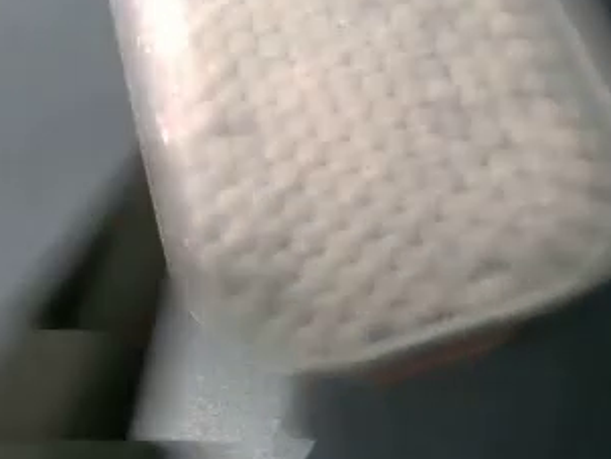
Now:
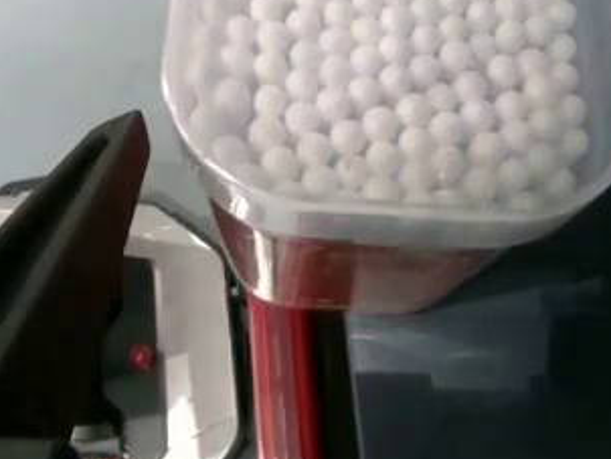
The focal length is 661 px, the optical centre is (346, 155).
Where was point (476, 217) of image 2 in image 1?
moved
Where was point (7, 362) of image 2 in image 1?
on the gripper
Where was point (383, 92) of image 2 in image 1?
moved
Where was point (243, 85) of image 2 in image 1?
moved
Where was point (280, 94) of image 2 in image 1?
moved
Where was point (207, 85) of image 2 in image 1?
moved
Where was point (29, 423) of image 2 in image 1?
on the gripper
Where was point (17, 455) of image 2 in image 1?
on the gripper
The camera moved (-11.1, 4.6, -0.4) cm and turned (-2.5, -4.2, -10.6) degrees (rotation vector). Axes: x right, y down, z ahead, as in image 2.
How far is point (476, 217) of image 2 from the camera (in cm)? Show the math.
In image 1: it moved, so can't triangulate
Depth: about 8.5 cm
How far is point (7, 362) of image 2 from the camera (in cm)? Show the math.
In image 1: it moves with the camera, so can't triangulate
Depth: about 7.3 cm
